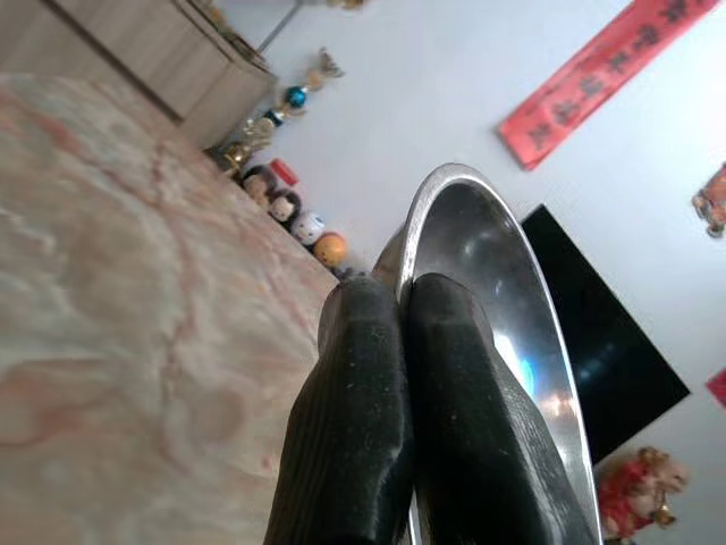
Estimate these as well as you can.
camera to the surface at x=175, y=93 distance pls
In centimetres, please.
Roughly 87.8 centimetres.
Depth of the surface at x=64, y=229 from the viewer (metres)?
0.367 metres from the camera.
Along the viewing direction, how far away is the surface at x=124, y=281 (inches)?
Approximately 14.9 inches.
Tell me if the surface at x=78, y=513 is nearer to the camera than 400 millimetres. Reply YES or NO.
YES
